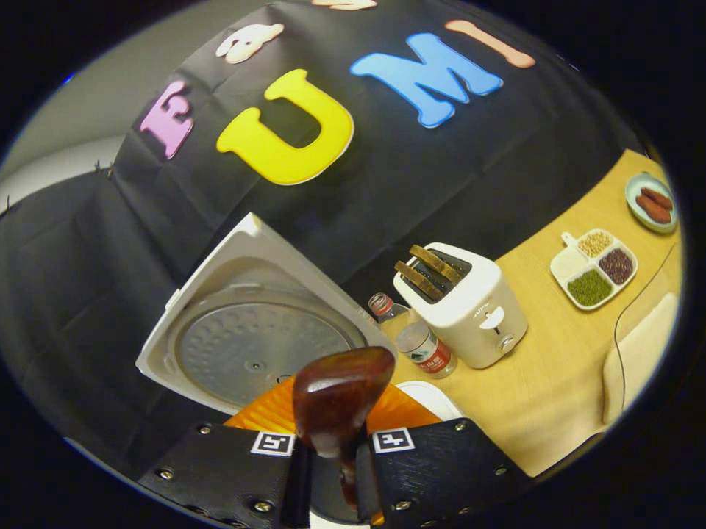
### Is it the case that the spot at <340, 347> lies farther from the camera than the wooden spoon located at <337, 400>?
yes

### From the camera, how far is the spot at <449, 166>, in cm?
Looks like 46.0 centimetres.

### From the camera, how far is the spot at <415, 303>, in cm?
Close to 32.5 centimetres.

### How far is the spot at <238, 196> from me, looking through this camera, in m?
Roughly 0.546 metres.

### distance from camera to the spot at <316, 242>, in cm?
About 57.5 centimetres.

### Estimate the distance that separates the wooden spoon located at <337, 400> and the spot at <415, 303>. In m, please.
About 0.281 metres, straight-line.

